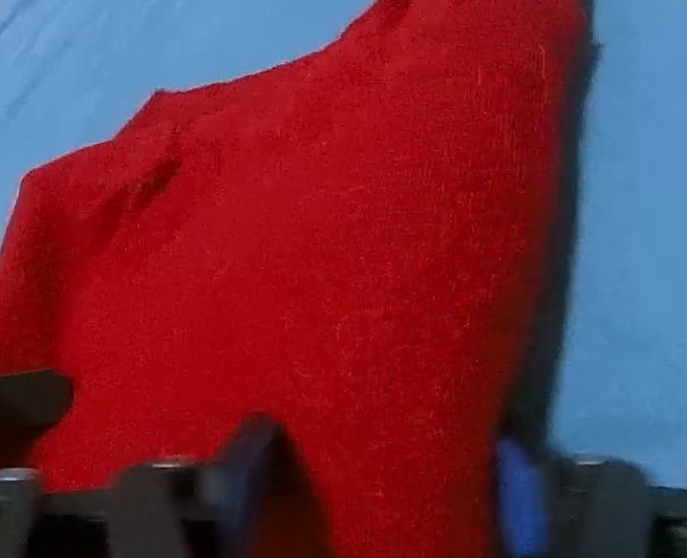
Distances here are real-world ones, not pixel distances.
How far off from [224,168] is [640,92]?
0.128 m

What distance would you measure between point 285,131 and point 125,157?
64mm

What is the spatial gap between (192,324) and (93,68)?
311mm

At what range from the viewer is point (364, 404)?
0.130 metres

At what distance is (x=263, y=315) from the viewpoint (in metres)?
0.161

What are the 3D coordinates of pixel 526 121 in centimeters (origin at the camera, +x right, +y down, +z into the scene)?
(4.3, -3.7, 16.0)

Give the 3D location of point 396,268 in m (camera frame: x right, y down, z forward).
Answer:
(0.011, -0.002, 0.144)

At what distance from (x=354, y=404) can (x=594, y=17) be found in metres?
0.154

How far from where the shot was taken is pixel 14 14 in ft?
2.086

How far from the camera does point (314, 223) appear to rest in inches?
6.49

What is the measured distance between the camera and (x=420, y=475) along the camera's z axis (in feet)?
0.396

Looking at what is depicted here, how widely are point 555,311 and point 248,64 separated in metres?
0.205

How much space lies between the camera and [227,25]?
34.9cm

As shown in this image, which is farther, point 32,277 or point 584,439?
point 32,277

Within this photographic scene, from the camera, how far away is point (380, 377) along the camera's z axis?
13.2cm

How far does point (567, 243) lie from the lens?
0.546 feet

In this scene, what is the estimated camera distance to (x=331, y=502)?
4.87 inches

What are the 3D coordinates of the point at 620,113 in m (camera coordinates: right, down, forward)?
(0.076, -0.046, 0.180)

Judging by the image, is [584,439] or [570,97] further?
[570,97]

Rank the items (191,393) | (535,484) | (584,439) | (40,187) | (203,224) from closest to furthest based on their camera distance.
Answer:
(535,484), (584,439), (191,393), (203,224), (40,187)

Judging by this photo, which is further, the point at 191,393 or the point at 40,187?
the point at 40,187

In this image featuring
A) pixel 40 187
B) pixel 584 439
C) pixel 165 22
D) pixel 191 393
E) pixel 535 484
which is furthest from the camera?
pixel 165 22

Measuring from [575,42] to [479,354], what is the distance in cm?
10.7
